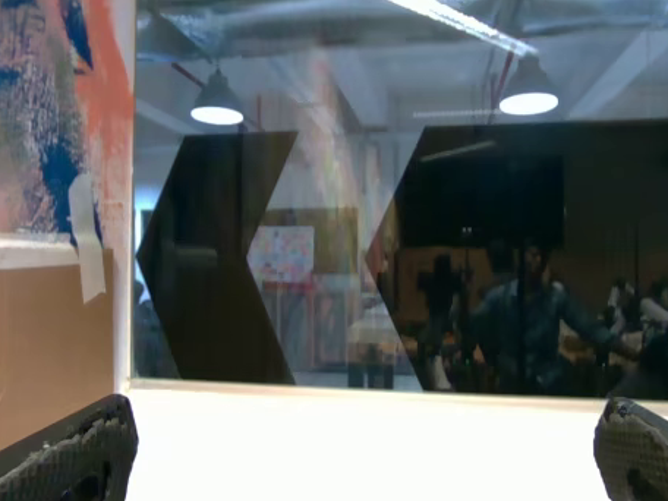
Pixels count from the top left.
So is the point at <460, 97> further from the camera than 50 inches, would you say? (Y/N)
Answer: N
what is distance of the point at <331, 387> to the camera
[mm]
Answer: About 762 millimetres
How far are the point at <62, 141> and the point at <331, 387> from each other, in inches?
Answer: About 21.3 inches
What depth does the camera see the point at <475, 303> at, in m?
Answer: About 0.705 metres
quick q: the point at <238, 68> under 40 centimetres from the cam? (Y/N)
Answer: N
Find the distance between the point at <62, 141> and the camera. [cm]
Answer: About 69.9 centimetres
